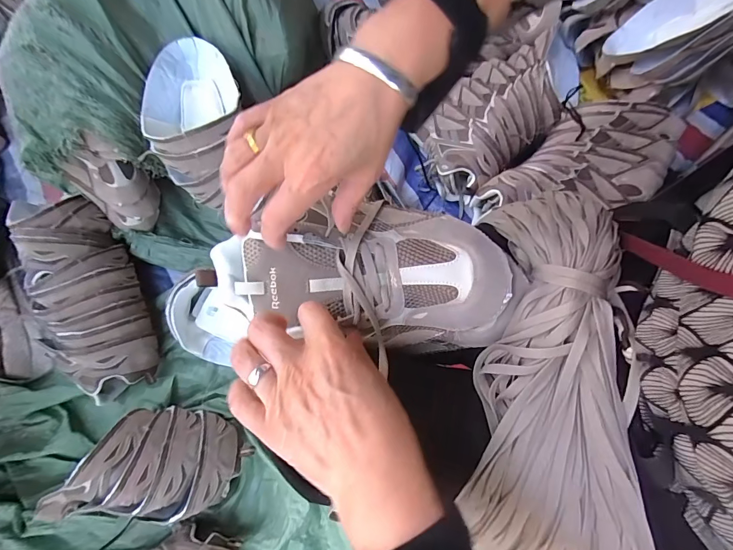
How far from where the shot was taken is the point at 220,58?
0.703 m

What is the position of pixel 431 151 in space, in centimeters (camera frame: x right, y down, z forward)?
(14.3, -27.0, 79.7)

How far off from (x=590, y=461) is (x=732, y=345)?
0.132 meters

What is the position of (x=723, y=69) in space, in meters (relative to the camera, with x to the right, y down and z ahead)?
(0.805, -0.464, 0.820)

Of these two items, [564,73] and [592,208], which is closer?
[592,208]

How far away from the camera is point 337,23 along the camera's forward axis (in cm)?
86.6

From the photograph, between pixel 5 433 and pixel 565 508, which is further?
pixel 5 433

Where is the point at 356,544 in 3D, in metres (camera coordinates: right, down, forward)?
(-0.005, 0.141, 0.190)

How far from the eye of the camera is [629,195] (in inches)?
27.89

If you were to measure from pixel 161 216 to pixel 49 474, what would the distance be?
1.878ft

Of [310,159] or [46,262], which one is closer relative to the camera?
[310,159]

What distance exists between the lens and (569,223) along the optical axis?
317mm

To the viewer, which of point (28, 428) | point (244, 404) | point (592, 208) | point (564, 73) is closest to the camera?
point (244, 404)

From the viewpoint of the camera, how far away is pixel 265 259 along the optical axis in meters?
0.299

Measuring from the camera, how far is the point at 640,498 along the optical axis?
24.5cm

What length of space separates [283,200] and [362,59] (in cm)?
9.9

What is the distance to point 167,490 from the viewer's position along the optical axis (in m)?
0.607

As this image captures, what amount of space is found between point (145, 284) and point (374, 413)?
33.37 inches

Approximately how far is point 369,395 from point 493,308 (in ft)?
0.425

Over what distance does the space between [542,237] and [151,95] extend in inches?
28.81

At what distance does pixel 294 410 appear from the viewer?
8.48 inches

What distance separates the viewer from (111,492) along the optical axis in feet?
1.880

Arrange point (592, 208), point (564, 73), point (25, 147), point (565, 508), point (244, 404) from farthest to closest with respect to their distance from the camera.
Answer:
point (564, 73)
point (25, 147)
point (592, 208)
point (565, 508)
point (244, 404)
